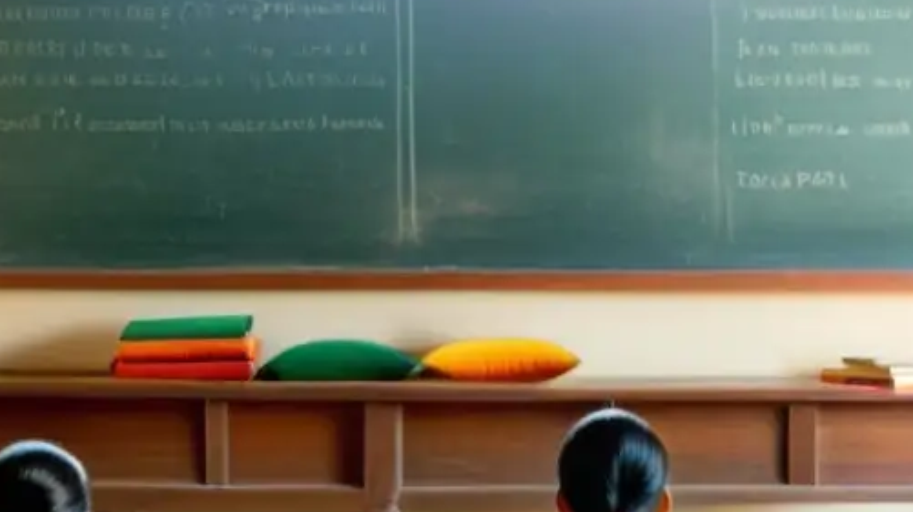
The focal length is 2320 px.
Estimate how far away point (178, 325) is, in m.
6.82
